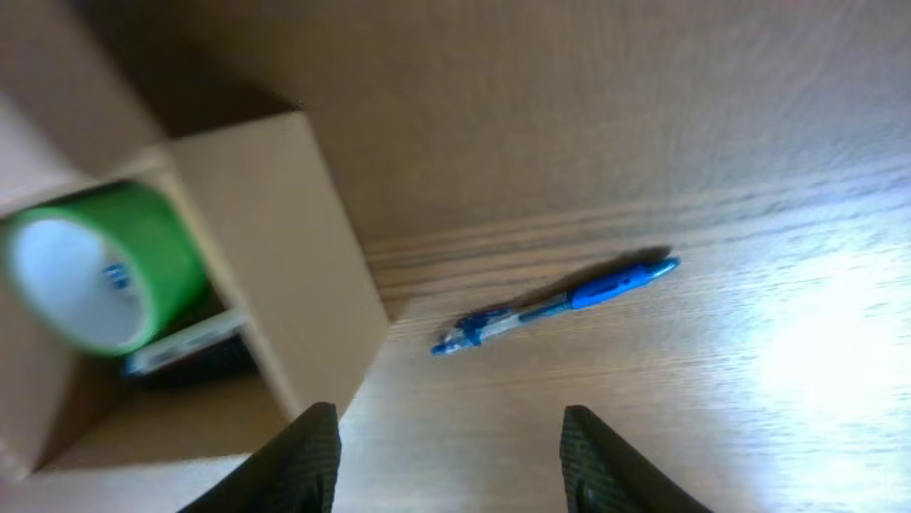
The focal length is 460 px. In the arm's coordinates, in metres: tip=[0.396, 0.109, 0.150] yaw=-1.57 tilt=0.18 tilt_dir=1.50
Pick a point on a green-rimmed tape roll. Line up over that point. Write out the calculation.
Green-rimmed tape roll: pixel (111, 225)
Going straight down, the gripper lands at: (509, 200)
Offset right in the picture ≈ -0.199 m
Offset up in the picture ≈ -0.011 m
Picture right, in the arm's axes = (cos(yaw), sin(yaw)) = (cos(-1.57), sin(-1.57)) = (0.001, -1.000)
Picture up, in the arm's axes = (-sin(yaw), cos(yaw)) = (1.000, 0.001)
Move = offset right * picture right + offset up * picture up = -0.199 * (0.001, -1.000) + (-0.011) * (1.000, 0.001) = (-0.011, 0.199) m
New position = tip + move = (0.396, 0.109) + (-0.011, 0.199) = (0.385, 0.308) m
Distance to move = sqrt((-0.011)^2 + 0.199^2) = 0.199 m
Already lined up (within 0.02 m)? 0.199 >= 0.02, so no
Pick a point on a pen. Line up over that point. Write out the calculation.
Pen: pixel (494, 321)
Going straight down, the gripper lands at: (509, 200)
Offset right in the picture ≈ -0.004 m
Offset up in the picture ≈ -0.069 m
Picture right, in the arm's axes = (cos(yaw), sin(yaw)) = (cos(-1.57), sin(-1.57)) = (0.001, -1.000)
Picture up, in the arm's axes = (-sin(yaw), cos(yaw)) = (1.000, 0.001)
Move = offset right * picture right + offset up * picture up = -0.004 * (0.001, -1.000) + (-0.069) * (1.000, 0.001) = (-0.069, 0.004) m
New position = tip + move = (0.396, 0.109) + (-0.069, 0.004) = (0.327, 0.113) m
Distance to move = sqrt((-0.069)^2 + 0.004^2) = 0.069 m
Already lined up (within 0.02 m)? 0.069 >= 0.02, so no
